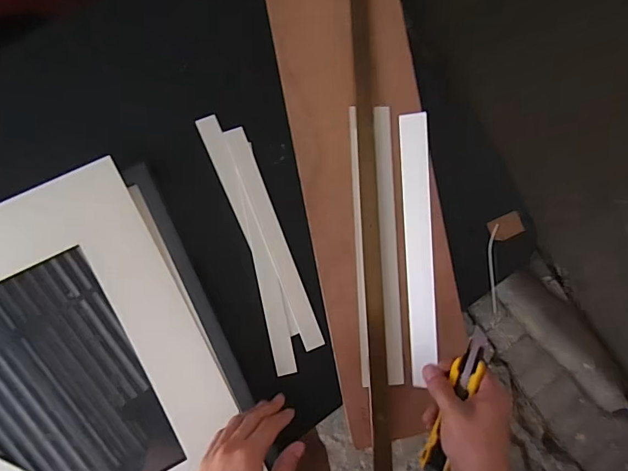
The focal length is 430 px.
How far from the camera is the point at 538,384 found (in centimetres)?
140.4

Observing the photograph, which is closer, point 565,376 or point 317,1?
point 317,1

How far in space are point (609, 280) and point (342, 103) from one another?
147.4 centimetres

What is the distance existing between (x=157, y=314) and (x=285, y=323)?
16.9 cm

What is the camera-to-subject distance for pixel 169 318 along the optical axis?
22.53 inches

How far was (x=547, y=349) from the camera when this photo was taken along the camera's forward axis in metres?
1.38

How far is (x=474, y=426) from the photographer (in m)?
0.41

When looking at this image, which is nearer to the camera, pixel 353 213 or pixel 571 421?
pixel 353 213

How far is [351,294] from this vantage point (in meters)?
0.56

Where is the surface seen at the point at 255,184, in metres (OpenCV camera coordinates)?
(-0.074, -0.065, 0.556)

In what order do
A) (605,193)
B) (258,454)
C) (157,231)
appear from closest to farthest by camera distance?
(258,454) → (157,231) → (605,193)

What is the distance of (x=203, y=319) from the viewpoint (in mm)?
520

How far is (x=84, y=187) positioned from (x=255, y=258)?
21.8 centimetres

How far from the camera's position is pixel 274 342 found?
546mm

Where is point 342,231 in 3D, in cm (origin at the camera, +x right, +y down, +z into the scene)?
(3.7, -0.5, 56.2)

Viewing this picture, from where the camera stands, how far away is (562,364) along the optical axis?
1.39 metres

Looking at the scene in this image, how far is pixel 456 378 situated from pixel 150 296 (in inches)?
15.10

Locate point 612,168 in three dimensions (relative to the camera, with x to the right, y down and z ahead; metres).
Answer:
(1.005, -0.227, 1.462)

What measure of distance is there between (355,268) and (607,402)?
129.5cm

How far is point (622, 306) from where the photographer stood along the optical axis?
155.9 centimetres

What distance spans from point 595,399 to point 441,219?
120.8 cm

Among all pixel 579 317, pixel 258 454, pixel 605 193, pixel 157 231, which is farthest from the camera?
pixel 605 193

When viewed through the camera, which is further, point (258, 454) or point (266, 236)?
point (266, 236)
